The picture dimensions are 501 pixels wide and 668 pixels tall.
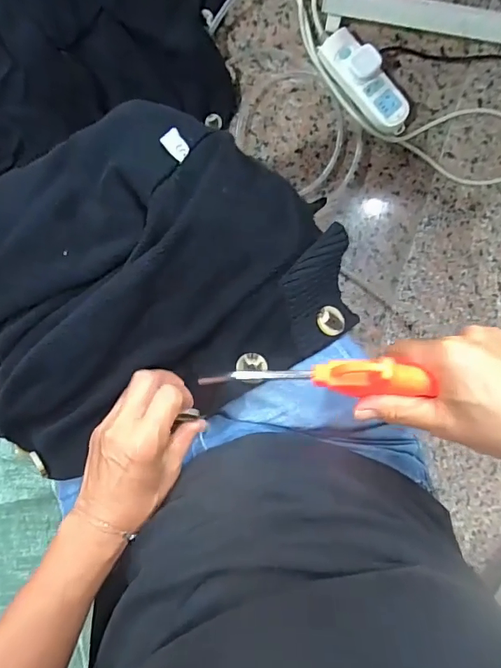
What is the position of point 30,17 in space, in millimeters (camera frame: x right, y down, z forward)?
(-335, -482, 667)

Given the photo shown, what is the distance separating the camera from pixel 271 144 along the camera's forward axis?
27.77 inches

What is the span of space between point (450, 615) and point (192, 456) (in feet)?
0.74

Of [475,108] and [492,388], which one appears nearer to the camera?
[492,388]

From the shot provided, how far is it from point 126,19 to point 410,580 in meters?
0.81

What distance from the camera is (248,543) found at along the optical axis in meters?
0.30

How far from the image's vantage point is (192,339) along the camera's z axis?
0.37m

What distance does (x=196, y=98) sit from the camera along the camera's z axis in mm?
688

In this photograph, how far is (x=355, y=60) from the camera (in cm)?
64.3

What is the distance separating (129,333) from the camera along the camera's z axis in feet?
1.14

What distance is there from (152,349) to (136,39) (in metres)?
0.58

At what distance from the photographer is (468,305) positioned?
0.73 m

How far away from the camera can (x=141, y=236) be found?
32.1cm

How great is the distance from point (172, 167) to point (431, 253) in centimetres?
52.3

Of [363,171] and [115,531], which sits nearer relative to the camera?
[115,531]

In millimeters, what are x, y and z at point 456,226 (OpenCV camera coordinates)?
(334, -174, 710)

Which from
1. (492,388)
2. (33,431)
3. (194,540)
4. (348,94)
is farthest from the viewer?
(348,94)

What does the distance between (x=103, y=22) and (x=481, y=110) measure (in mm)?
601

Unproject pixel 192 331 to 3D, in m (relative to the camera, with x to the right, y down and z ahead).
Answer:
(-0.048, -0.002, 0.365)

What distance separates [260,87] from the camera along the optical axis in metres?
0.69

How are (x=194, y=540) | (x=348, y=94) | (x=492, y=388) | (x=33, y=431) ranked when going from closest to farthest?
(x=492, y=388) < (x=194, y=540) < (x=33, y=431) < (x=348, y=94)

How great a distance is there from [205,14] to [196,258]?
53.6 centimetres

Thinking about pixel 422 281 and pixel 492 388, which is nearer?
pixel 492 388
